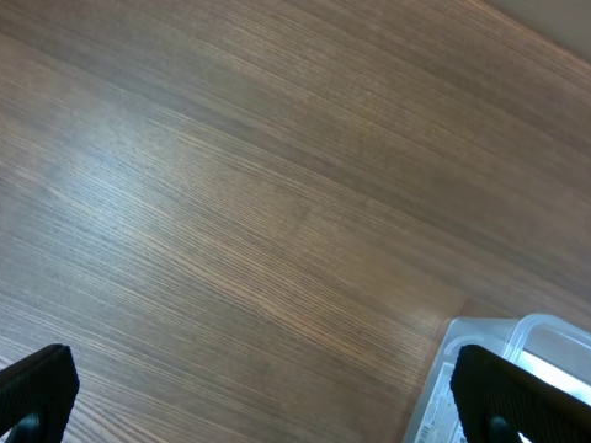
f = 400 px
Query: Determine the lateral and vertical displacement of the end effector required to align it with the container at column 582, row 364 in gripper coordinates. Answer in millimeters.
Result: right: 290 mm, then down: 205 mm
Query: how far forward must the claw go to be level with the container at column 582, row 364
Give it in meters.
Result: approximately 0.199 m
